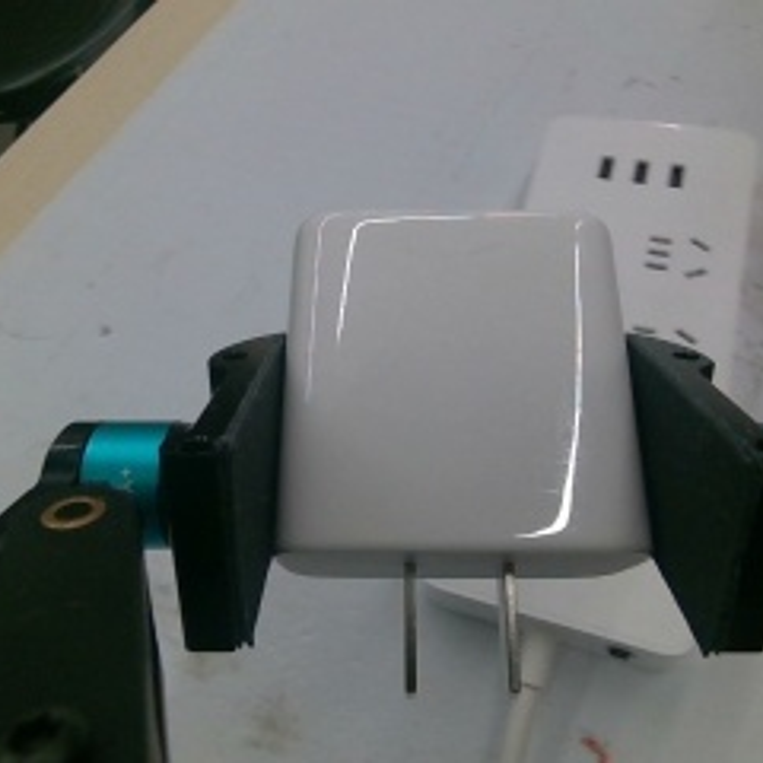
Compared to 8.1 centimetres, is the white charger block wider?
nope
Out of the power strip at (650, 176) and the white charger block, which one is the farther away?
power strip
